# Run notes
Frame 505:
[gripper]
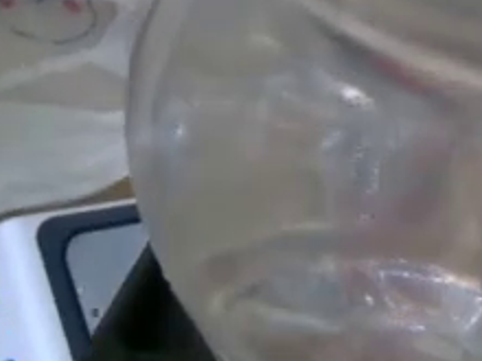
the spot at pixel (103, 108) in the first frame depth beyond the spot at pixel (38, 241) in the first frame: 0.116 meters
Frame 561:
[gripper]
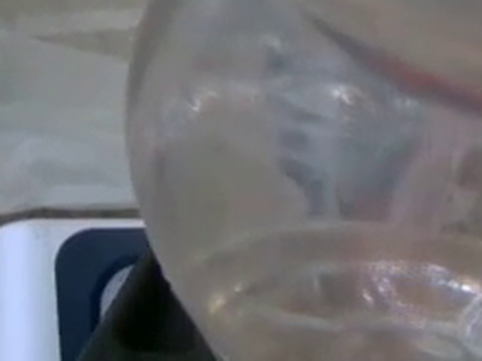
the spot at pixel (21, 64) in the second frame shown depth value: 0.280 meters
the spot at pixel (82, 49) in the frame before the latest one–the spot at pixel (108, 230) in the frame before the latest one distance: 0.165 meters
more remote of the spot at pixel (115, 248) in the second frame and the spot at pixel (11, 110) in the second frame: The spot at pixel (11, 110) in the second frame
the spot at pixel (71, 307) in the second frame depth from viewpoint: 0.202 meters
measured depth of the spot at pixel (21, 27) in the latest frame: 0.288 meters
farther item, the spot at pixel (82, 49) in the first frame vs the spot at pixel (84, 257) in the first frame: The spot at pixel (82, 49) in the first frame
